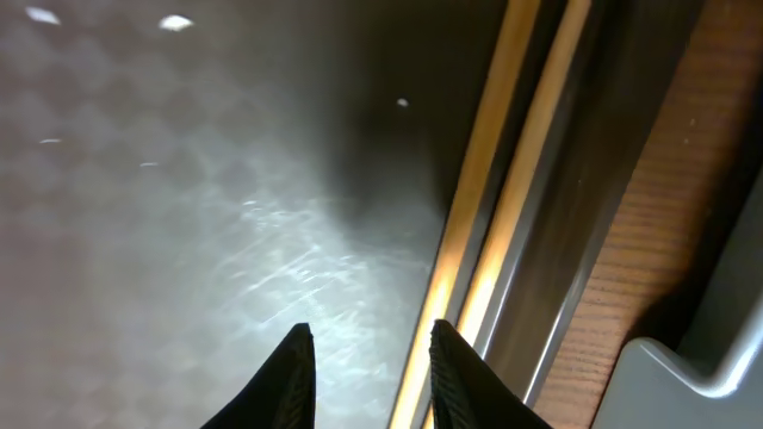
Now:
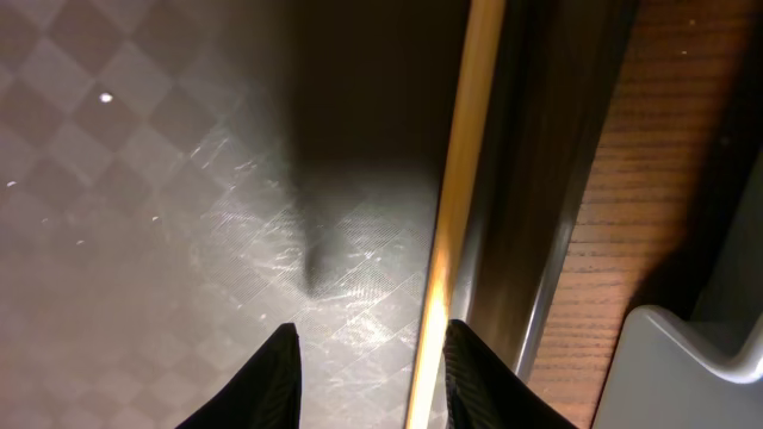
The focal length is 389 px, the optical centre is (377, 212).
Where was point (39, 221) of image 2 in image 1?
[153, 200]
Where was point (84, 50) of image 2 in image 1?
[238, 72]
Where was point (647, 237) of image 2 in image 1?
[646, 281]
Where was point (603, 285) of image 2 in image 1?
[606, 318]
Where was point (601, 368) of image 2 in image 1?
[597, 394]
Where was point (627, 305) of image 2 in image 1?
[624, 337]
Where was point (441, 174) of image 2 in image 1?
[493, 207]
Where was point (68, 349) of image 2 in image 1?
[137, 319]
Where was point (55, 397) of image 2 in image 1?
[109, 364]
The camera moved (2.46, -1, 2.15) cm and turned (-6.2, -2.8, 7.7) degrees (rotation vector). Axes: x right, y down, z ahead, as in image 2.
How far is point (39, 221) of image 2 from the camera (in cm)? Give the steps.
Match in image 1: (153, 200)
Lens distortion: small
With the camera's turn undone = (153, 200) rotated by (6.2, 2.8, -7.7) degrees = (174, 187)
Shift in x = 174 − 39 = 135 px
Pixels from centre = 174 − 377 = -203 px
Depth = (focal length × move right − pixels from centre × move ahead) / shift = (389 × 2.46 − (-203) × 2.15) / 135 = (956.94 − (-436.45)) / 135 = 1393.39 / 135 = 10.3 cm
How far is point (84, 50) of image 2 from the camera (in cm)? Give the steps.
Match in image 1: (238, 72)
Lens distortion: small
With the camera's turn undone = (238, 72) rotated by (6.2, 2.8, -7.7) degrees = (233, 45)
Shift in x = 233 − 84 = 149 px
Pixels from centre = 233 − 377 = -144 px
Depth = (focal length × move right − pixels from centre × move ahead) / shift = (389 × 2.46 − (-144) × 2.15) / 149 = (956.94 − (-309.6)) / 149 = 1266.54 / 149 = 8.5 cm
